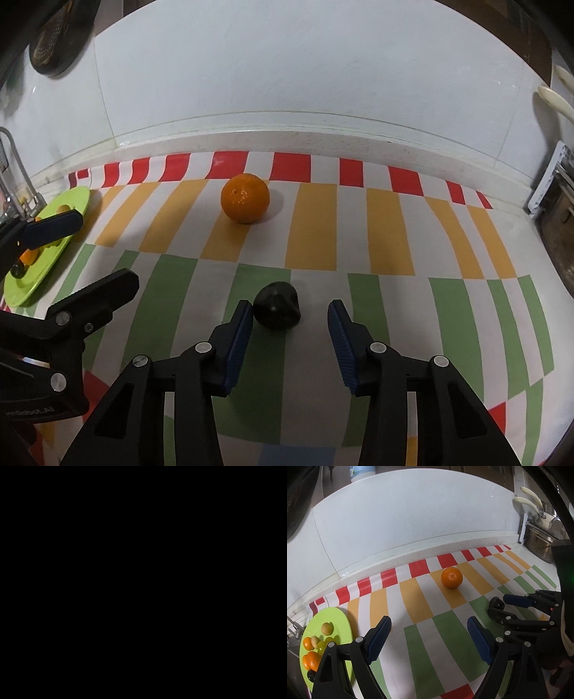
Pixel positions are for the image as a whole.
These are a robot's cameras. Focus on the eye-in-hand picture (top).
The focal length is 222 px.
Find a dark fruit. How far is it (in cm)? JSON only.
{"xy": [277, 305], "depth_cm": 11.3}
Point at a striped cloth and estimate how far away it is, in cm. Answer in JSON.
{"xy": [388, 229], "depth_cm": 18.1}
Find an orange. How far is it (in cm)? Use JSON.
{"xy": [245, 197], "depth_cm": 16.4}
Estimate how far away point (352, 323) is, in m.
0.091
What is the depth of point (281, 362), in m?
0.113
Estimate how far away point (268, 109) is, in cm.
21.6
